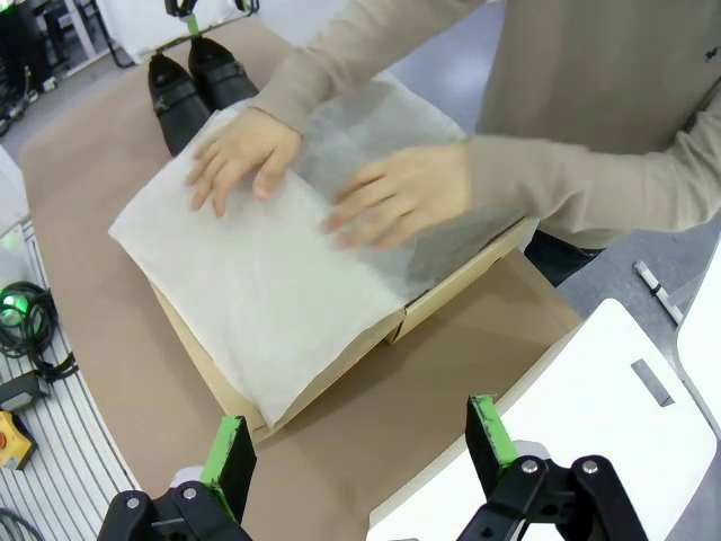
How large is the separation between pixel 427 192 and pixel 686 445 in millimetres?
415

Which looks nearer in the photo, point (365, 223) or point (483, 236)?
point (365, 223)

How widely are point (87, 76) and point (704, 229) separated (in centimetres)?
387.1

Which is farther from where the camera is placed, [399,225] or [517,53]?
[517,53]

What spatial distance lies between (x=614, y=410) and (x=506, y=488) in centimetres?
40.9

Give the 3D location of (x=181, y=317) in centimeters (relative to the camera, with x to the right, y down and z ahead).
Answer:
(-21.7, 4.6, 46.0)

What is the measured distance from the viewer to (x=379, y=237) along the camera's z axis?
0.371m

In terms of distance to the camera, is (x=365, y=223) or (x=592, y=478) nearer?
(x=592, y=478)

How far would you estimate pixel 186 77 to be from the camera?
55.2 centimetres

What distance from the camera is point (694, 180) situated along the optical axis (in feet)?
1.055

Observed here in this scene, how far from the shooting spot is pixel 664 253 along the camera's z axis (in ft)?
5.058

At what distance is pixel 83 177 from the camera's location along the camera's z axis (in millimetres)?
580

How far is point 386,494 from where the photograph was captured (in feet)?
1.372

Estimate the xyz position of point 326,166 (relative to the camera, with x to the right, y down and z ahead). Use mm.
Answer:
(-44, -141, 495)

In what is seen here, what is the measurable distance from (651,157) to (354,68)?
1.147ft

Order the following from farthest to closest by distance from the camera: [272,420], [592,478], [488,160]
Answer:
1. [272,420]
2. [488,160]
3. [592,478]

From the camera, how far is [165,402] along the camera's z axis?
17.53 inches

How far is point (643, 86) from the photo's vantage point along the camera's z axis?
339mm

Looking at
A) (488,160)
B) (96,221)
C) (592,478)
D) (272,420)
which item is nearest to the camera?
(592,478)

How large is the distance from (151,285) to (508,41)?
0.581 metres

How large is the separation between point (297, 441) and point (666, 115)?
1.873 ft

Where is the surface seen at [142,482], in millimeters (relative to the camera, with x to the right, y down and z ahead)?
(-265, 247, 401)

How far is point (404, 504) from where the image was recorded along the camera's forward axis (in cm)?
29.2
